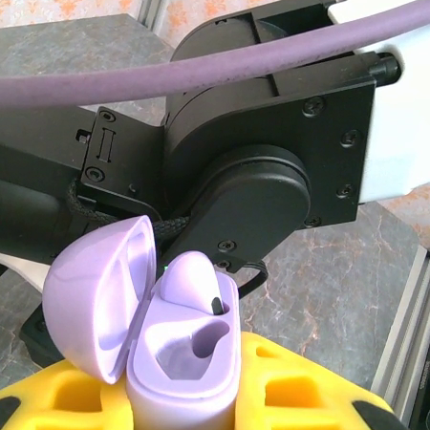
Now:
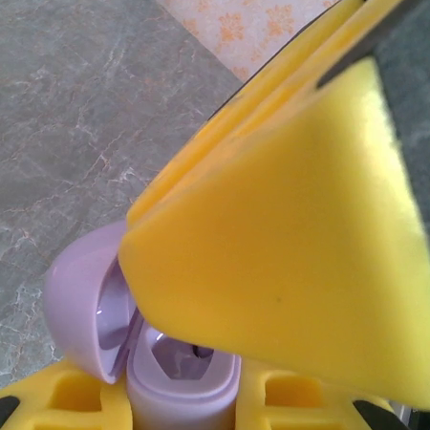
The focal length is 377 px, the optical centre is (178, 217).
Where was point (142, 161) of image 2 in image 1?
hidden
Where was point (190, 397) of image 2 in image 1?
moved
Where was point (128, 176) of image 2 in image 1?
hidden
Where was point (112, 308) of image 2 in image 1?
moved
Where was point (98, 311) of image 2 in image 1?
moved
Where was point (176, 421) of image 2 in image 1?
moved
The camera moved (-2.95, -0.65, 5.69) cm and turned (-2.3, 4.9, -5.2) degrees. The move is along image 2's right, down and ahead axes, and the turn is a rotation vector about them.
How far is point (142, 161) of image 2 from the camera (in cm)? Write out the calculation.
Match in image 1: hidden, so can't triangulate
Estimated depth ≈ 41.5 cm
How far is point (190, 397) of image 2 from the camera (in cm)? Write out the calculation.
Match in image 1: it moved, so can't triangulate
Estimated depth ≈ 5.8 cm
